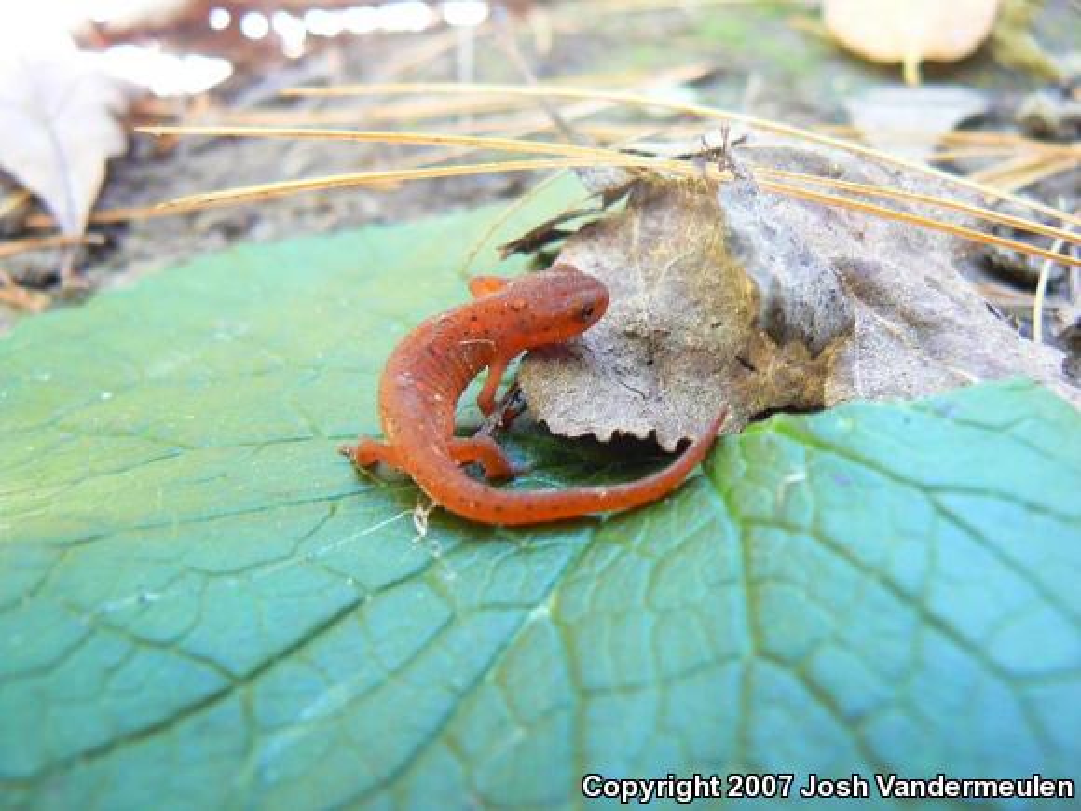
(1) I'd like to know the width of the thin stick seen at [1042, 293].
Solution: 1 mm
(2) How wide does the hand have to open to take the dry grass blade seen at [384, 138]?
Solution: 1 mm
